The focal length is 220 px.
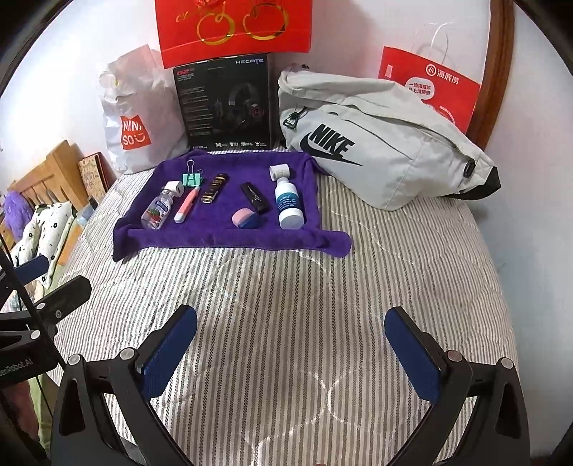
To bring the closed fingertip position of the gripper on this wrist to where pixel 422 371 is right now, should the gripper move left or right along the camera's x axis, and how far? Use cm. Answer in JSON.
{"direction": "right", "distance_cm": 5.1}

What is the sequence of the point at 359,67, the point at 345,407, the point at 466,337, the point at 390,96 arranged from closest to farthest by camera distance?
the point at 345,407
the point at 466,337
the point at 390,96
the point at 359,67

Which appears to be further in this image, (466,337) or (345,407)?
(466,337)

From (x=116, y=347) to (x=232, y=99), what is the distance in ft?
1.638

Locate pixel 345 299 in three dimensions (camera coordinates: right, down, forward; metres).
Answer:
(0.070, 0.072, 0.274)

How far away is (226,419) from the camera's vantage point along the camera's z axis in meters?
0.179

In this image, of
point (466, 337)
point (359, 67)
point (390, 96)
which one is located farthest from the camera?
point (359, 67)

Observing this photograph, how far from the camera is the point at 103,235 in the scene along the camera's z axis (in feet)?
1.111

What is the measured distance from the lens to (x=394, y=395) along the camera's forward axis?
0.634 feet

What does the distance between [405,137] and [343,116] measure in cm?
12.2

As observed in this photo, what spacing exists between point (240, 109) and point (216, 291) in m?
0.375

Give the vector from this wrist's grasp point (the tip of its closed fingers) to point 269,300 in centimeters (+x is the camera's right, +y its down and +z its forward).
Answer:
(-2.8, 3.5, 14.4)

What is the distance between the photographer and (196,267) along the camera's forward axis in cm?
30.0

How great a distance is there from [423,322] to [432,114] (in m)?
0.303

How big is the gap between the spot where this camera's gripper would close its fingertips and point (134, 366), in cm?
9.4

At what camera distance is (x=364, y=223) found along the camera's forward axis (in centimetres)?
35.2

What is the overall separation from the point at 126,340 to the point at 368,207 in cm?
45.0

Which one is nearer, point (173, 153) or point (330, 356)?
point (330, 356)

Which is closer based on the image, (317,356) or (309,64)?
(317,356)

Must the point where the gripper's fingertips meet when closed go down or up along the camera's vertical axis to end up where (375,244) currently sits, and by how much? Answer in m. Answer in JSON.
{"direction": "up", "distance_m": 0.035}

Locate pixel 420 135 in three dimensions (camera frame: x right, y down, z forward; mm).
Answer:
(184, -155, 248)

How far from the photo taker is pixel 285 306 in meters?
0.268

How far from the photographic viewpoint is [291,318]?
0.847 feet

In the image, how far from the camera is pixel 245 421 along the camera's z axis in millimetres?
179

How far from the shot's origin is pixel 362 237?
0.334m

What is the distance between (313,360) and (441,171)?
0.317m

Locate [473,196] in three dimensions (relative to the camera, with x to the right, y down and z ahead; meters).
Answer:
(0.392, -0.101, 0.346)
